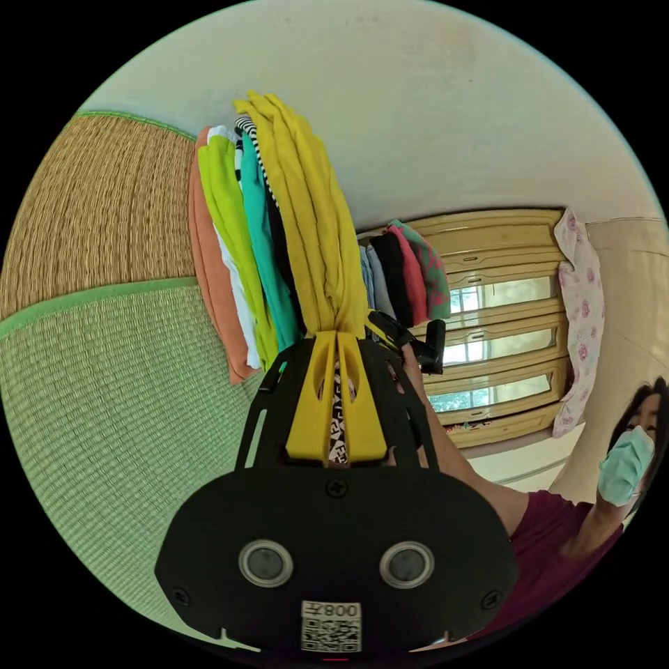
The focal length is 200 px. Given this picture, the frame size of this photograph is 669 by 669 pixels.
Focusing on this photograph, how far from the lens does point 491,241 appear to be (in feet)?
3.23

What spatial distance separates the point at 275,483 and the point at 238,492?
0.040ft

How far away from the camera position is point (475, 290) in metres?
1.16

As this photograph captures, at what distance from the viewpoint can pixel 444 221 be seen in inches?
42.71

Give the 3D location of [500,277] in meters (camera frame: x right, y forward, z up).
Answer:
(1.136, 1.033, 0.434)

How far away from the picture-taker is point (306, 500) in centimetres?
4.4

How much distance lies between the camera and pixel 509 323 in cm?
111.8

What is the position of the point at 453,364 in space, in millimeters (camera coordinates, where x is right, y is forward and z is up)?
(962, 1445, -195)

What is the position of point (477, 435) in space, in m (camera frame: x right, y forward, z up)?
(1.338, 1.440, -0.906)

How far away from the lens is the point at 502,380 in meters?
1.27

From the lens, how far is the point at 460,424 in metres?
1.48

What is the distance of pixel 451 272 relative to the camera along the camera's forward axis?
1164mm

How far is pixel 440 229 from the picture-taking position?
1.11 m

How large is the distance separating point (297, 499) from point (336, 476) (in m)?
0.01

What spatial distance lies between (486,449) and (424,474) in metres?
2.32

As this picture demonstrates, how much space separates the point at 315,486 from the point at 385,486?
2.1 centimetres
